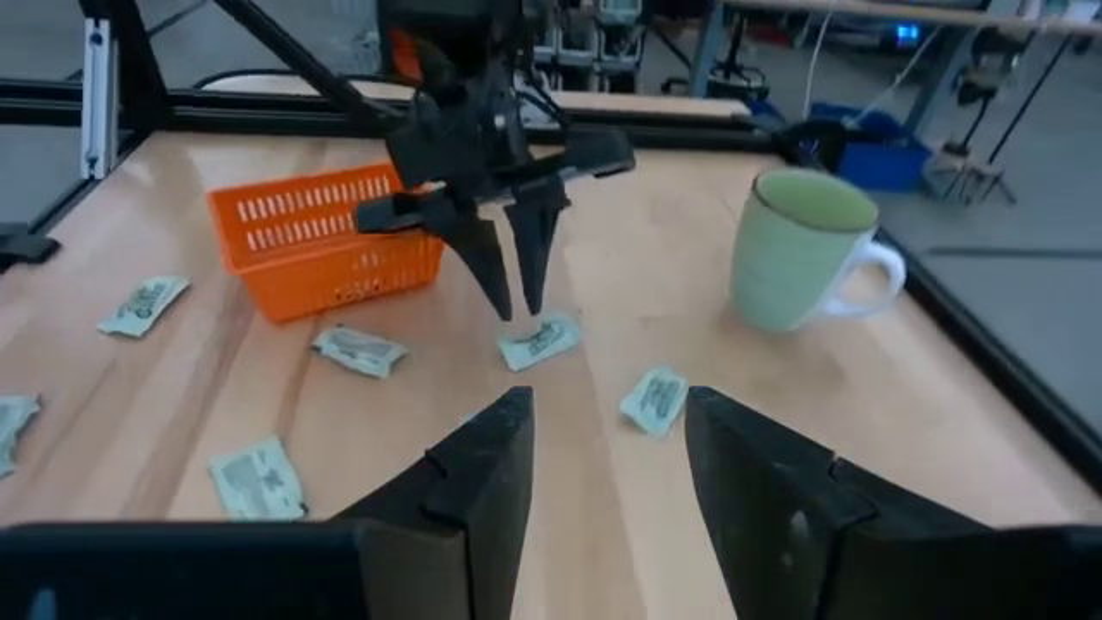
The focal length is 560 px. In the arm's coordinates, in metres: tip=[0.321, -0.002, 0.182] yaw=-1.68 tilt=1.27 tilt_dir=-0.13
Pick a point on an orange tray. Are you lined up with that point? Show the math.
Orange tray: at (312, 266)
Going straight down, the gripper lands: below the picture
Error right in the picture ≈ -0.161 m
Error up in the picture ≈ 0.234 m
Picture right, in the arm's axes = (cos(yaw), sin(yaw)) = (cos(-1.68), sin(-1.68)) = (-0.109, -0.994)
Picture up, in the arm's axes = (-sin(yaw), cos(yaw)) = (0.994, -0.109)
Move = error right * picture right + error up * picture up = -0.161 * (-0.109, -0.994) + 0.234 * (0.994, -0.109) = (0.250, 0.135) m
Goal = tip + move = (0.321, -0.002) + (0.250, 0.135) = (0.571, 0.133) m
Length of the move = sqrt(0.250^2 + 0.135^2) = 0.284 m
Lined up (within 0.02 m)? 0.284 >= 0.02, so no
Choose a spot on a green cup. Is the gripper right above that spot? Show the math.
Green cup: at (804, 241)
Going straight down, the gripper lands: below the picture
Error right in the picture ≈ 0.160 m
Error up in the picture ≈ 0.243 m
Picture right, in the arm's axes = (cos(yaw), sin(yaw)) = (cos(-1.68), sin(-1.68)) = (-0.109, -0.994)
Picture up, in the arm's axes = (-sin(yaw), cos(yaw)) = (0.994, -0.109)
Move = error right * picture right + error up * picture up = 0.160 * (-0.109, -0.994) + 0.243 * (0.994, -0.109) = (0.224, -0.186) m
Goal = tip + move = (0.321, -0.002) + (0.224, -0.186) = (0.545, -0.188) m
Length of the move = sqrt(0.224^2 + (-0.186)^2) = 0.291 m
Lined up (within 0.02 m)? 0.291 >= 0.02, so no
